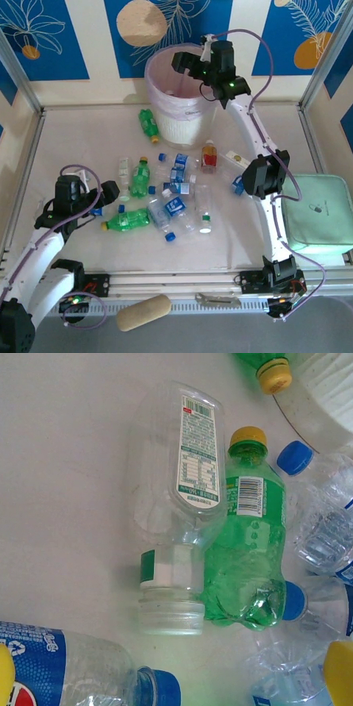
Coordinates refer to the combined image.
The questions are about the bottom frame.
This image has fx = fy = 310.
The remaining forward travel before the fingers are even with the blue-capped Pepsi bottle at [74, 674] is 3.1 cm.
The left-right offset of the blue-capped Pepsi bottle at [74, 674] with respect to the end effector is 4.1 cm left.
